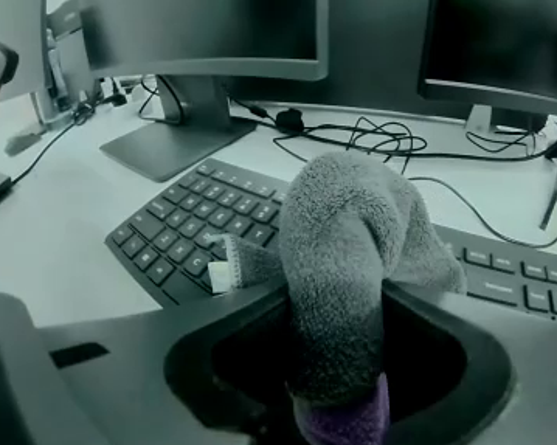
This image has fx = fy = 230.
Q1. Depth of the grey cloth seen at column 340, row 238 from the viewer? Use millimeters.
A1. Maybe 84 millimeters.

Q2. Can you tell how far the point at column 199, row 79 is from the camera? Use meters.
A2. Approximately 0.308 meters.

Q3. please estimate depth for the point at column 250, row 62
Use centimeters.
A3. 18.0 centimeters from the camera.

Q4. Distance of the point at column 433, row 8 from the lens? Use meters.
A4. Around 0.095 meters.

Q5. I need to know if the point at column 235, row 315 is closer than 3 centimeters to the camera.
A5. no

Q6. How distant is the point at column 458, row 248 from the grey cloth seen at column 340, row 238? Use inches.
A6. Around 4.1 inches.

